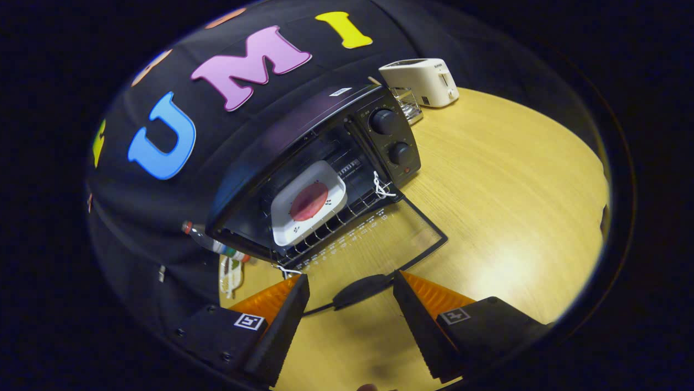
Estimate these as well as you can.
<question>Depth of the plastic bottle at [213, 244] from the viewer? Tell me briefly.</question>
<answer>Looks like 12.2 inches.</answer>
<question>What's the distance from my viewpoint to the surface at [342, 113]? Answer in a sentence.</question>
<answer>It's about 7.1 inches away.</answer>
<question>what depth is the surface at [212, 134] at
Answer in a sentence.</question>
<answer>It's 17.5 inches away.</answer>
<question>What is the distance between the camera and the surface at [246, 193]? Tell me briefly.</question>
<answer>Roughly 7.4 inches from the viewpoint.</answer>
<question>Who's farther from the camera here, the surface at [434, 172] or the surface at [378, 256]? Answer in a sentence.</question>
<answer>The surface at [434, 172] is more distant.</answer>
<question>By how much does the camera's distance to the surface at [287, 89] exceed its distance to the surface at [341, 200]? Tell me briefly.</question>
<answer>By about 8.3 inches.</answer>
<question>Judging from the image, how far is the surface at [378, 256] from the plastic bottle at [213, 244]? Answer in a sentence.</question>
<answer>It's about 14.3 inches.</answer>
